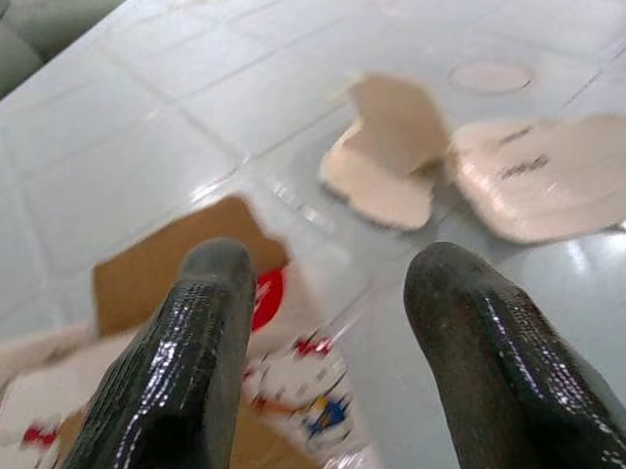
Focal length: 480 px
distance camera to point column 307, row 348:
154 millimetres
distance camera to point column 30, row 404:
153 millimetres
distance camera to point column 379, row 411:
135 millimetres
